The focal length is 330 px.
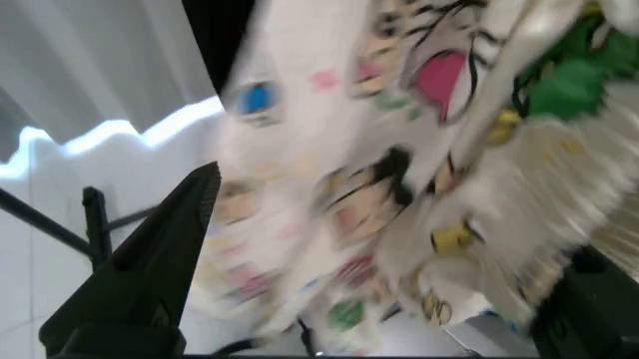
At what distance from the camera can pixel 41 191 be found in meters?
0.813

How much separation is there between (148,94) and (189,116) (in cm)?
12.3

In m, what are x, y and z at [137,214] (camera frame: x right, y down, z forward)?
(-0.444, 0.085, 0.796)

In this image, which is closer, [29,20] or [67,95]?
[29,20]

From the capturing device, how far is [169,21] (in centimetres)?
81.3

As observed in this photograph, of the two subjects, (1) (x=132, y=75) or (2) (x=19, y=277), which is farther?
(1) (x=132, y=75)

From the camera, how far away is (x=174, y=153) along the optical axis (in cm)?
89.8

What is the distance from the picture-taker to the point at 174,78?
0.929 meters

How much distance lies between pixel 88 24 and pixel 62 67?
14.3cm

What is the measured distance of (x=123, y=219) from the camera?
787mm

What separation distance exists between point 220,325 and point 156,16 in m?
0.749

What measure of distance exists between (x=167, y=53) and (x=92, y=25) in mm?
175

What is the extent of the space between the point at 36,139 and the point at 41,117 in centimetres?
7.5

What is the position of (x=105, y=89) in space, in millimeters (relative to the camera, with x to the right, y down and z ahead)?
(-572, -248, 866)

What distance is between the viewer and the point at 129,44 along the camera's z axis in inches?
31.74

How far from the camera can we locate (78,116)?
894mm

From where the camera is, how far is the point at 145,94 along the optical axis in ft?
2.983

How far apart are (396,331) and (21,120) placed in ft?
3.469

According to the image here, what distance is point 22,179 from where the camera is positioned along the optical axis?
0.826m

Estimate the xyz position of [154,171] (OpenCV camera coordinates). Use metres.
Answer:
(-0.437, -0.026, 0.865)
